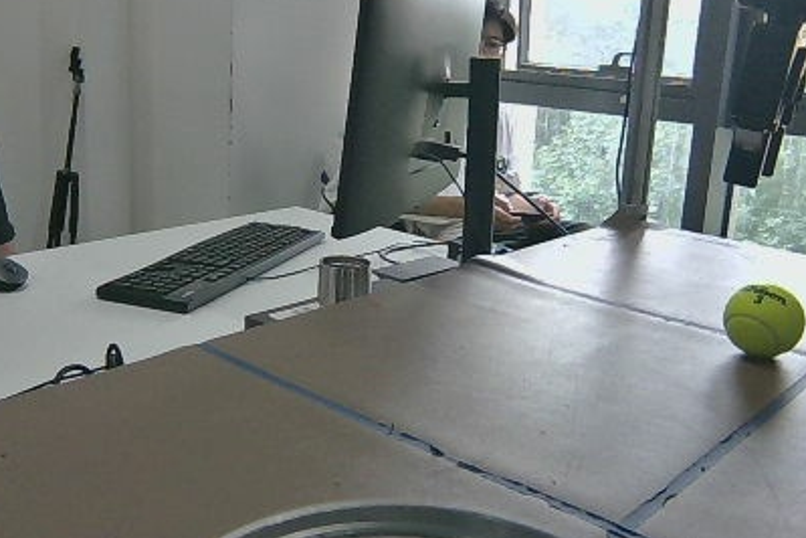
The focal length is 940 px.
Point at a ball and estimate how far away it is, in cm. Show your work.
Position in the image: (760, 314)
Opposite edges: (737, 346), (790, 293)
Size in pixels = √((790 - 737)² + (346 - 293)²) = 75 px
Physical size ≈ 6.4 cm
Depth = focal length · physical size / size in pixels = 940 · 6.4 / 75 = 80.2 cm
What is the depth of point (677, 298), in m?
1.016
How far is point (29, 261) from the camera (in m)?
1.387
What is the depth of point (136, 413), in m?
0.672
